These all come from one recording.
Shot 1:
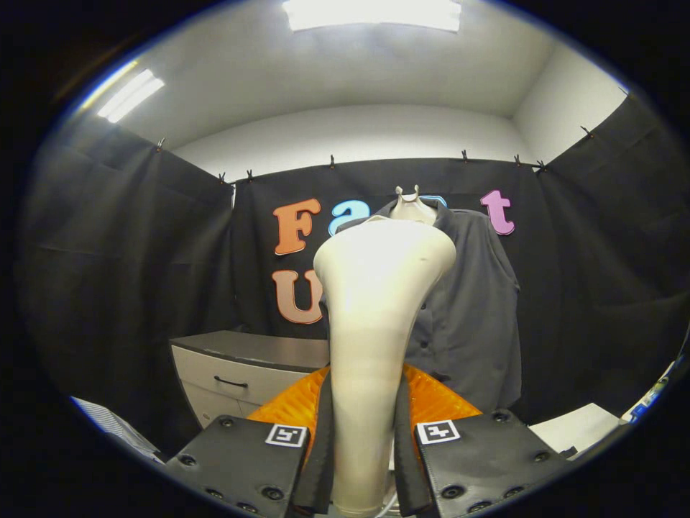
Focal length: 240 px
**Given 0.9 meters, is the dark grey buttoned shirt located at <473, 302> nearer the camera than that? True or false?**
True.

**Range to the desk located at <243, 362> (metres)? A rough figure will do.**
0.53 meters.

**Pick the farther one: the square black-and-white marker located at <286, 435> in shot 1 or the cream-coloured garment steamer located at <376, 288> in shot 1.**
The cream-coloured garment steamer.

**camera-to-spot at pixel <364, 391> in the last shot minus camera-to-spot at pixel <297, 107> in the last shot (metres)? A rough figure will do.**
-1.93 meters.

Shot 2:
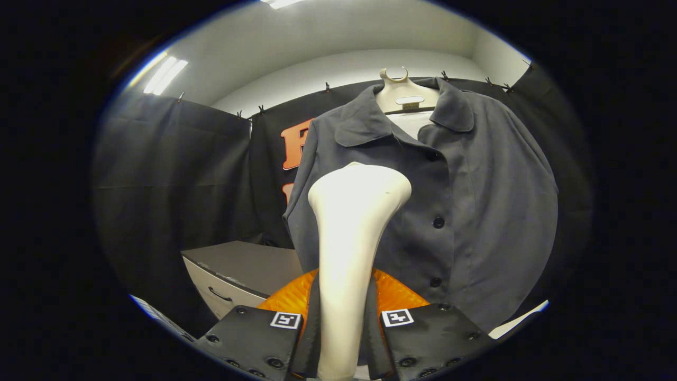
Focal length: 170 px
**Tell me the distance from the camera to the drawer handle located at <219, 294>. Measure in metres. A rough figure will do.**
0.33 meters.

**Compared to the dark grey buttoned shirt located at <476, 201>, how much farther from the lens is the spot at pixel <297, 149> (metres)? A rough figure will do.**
0.83 meters.

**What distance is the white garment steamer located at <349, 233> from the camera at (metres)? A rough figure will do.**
0.12 meters.

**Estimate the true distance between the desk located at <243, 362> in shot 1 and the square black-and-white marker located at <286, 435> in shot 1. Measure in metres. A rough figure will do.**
0.59 meters.

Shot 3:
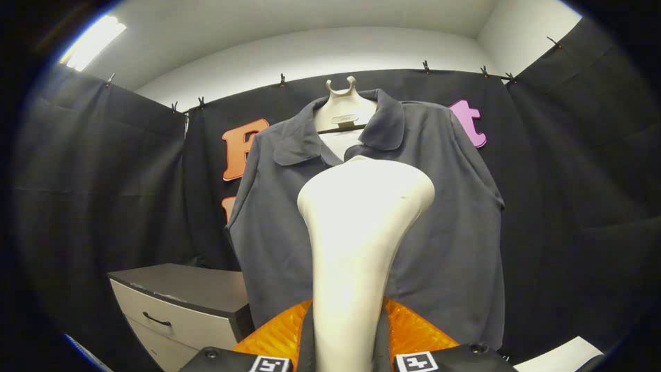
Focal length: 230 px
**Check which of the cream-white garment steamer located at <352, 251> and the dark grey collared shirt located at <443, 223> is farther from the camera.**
The dark grey collared shirt.

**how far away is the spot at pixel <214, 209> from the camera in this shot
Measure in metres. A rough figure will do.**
1.14 meters.

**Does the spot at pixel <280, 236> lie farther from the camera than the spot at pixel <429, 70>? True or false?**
False.

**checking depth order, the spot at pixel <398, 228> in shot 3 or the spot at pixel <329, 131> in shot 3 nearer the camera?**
The spot at pixel <398, 228> in shot 3.

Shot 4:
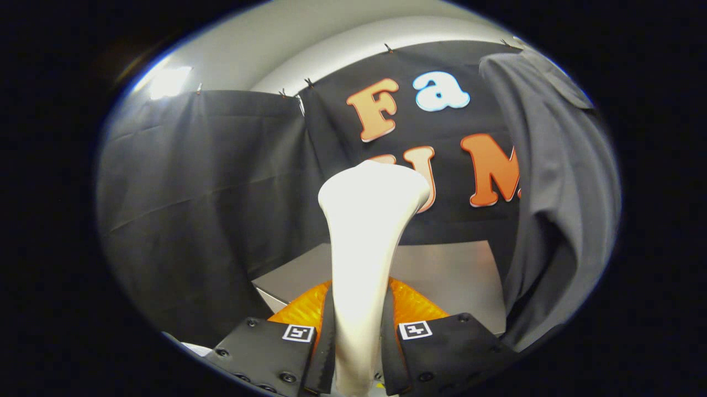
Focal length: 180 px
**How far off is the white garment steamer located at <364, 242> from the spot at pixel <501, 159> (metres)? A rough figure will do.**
0.78 meters.

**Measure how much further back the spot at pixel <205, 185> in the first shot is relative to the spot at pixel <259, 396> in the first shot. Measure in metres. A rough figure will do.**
0.67 meters.

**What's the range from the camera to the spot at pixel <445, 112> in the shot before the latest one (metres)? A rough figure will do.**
0.37 meters.

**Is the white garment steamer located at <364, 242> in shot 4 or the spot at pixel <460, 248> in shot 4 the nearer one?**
The white garment steamer located at <364, 242> in shot 4.

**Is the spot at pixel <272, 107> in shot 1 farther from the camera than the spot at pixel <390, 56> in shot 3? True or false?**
True.

